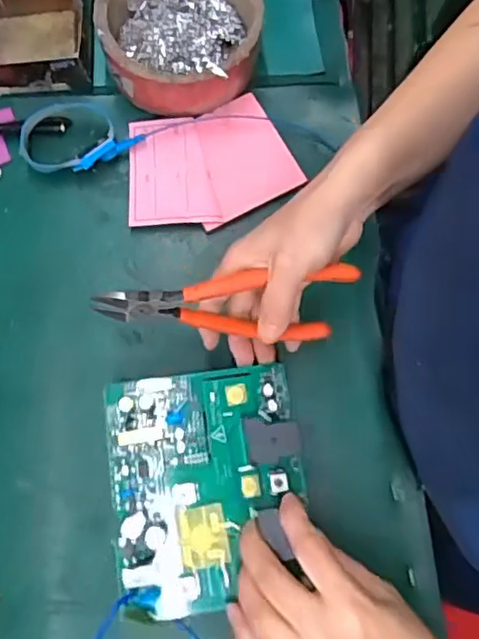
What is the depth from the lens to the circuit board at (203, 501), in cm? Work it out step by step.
Edges: (209, 370), (209, 614)
Physical span across the view ≈ 14.2 cm
Apparent span = 614 - 370 = 244 px
Focal length ≈ 600 px
Distance = focal length * physical span / apparent span = 600 * 14.2 / 244 = 34.9 cm
